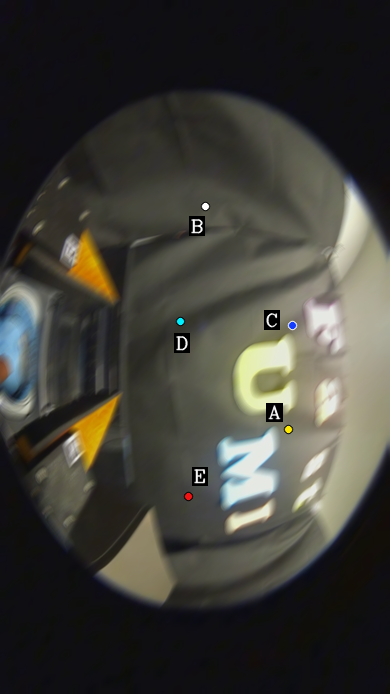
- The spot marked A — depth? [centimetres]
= 64.0
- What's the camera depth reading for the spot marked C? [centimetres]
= 65.4
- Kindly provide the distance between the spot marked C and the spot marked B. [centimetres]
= 64.3
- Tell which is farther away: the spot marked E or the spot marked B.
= spot marked E
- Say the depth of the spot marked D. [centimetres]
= 68.5
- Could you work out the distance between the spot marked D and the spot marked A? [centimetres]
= 74.2
